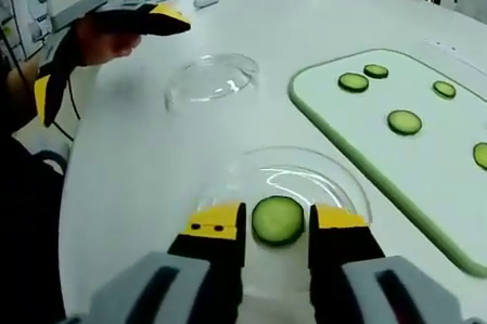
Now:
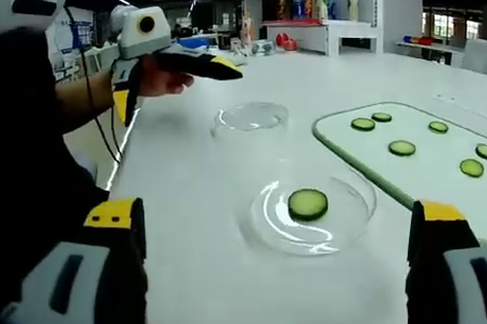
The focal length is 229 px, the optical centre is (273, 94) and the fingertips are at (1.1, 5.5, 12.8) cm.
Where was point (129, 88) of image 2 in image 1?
[51, 71]
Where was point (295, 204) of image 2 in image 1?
[261, 222]
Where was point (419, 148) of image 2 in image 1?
[425, 124]
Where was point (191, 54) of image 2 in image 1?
[131, 7]
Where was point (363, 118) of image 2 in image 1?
[354, 73]
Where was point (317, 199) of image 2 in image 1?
[290, 217]
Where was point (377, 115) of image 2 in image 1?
[371, 68]
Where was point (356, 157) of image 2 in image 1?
[344, 137]
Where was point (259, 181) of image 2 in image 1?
[216, 167]
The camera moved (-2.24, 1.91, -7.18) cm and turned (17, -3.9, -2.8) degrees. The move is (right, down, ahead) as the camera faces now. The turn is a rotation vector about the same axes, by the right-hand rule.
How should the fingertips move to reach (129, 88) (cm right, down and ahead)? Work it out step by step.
Match in image 1: (51, 71)
Lens distortion: too large to triangulate
Estimated depth: about 21.9 cm
Right of the camera: about -16.0 cm
Down from the camera: about -0.7 cm
Offset = (right, down, depth) - fingertips = (-16.0, -0.7, 21.9) - (1.1, 5.5, 12.8) = (-17.1, -6.2, 9.1) cm
Between the fingers? no
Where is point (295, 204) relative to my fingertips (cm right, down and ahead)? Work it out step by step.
Match in image 1: (261, 222)
Lens distortion: large, but it mostly cancels out here
Without the rotation = (261, 222) rotated by (-17, 3.9, 2.8) degrees = (266, 332)
Parallax in y = 332 - 204 = 128 px
Pixels from centre = 332 - 94 = 238 px
Depth = (focal length * move down - pixels from centre * move ahead) / parallax = (229 * 1.91 - 238 * (-7.18)) / 128 = (437.39 - (-1708.84)) / 128 = 2146.23 / 128 = 16.8 cm
Right of the camera: about 1.8 cm
Down from the camera: about 8.8 cm
Offset = (right, down, depth) - fingertips = (1.8, 8.8, 16.8) - (1.1, 5.5, 12.8) = (0.7, 3.3, 4.0) cm
Between the fingers? no
